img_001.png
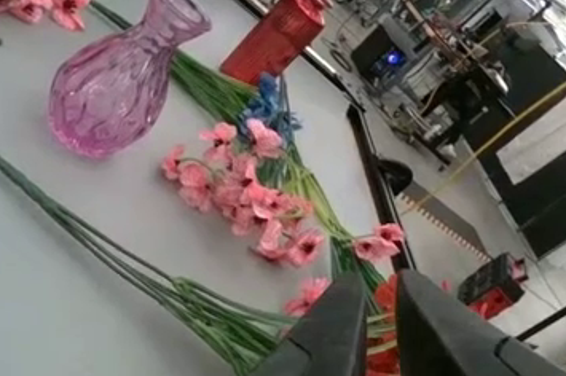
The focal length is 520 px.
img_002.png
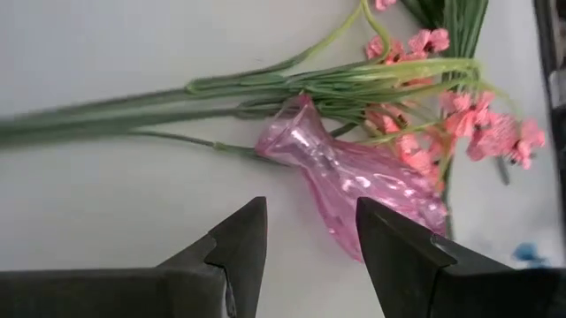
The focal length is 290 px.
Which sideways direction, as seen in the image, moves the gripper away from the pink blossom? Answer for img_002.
Left.
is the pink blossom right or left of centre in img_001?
Left.
